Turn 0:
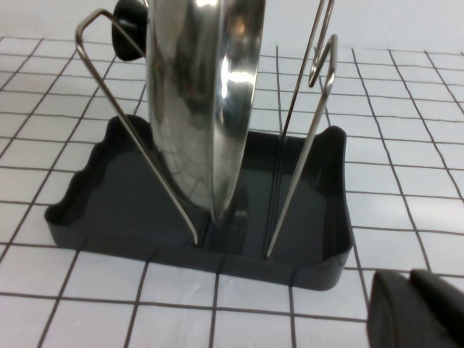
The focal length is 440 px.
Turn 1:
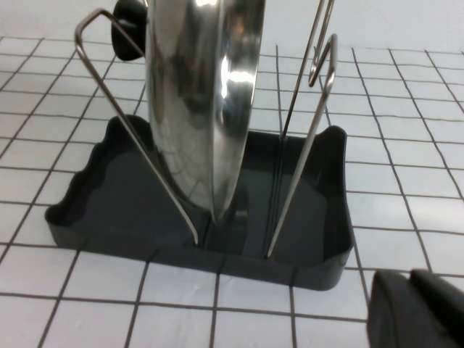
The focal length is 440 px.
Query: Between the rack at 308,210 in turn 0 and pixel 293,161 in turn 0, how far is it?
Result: About 60 mm apart.
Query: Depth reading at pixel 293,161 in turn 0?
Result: Maybe 400 mm.
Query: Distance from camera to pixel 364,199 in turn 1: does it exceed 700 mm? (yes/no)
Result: no
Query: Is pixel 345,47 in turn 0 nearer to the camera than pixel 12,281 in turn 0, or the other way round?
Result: That's pixel 12,281 in turn 0.
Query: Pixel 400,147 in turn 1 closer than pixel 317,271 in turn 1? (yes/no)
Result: no
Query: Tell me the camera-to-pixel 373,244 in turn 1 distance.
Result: About 336 mm.
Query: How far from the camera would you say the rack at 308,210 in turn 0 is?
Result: Roughly 358 mm from the viewpoint.
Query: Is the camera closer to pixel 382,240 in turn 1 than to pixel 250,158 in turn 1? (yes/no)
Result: yes
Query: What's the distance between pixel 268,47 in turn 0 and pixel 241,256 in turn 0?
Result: I get 365 mm.
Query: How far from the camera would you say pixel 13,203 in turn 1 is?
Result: Approximately 341 mm.
